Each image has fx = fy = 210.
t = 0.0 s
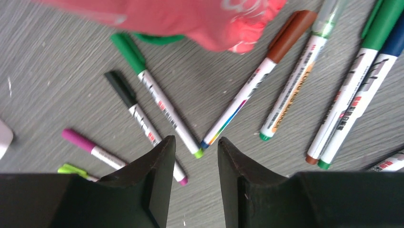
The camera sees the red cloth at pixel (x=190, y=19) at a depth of 0.096 metres.
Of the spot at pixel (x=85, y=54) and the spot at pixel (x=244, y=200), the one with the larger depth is the spot at pixel (x=85, y=54).
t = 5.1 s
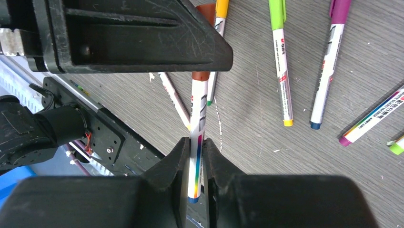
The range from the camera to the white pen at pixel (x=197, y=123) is 0.133 metres.
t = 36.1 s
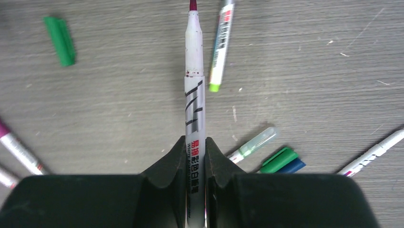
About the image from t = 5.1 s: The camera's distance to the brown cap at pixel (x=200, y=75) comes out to 0.119 metres.
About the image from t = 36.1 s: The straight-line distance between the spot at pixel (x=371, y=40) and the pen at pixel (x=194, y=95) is 0.174 metres.
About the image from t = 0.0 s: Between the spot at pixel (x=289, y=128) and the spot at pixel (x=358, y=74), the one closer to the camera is the spot at pixel (x=358, y=74).
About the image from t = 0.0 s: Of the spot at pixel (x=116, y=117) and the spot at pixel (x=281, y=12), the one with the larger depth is the spot at pixel (x=116, y=117).
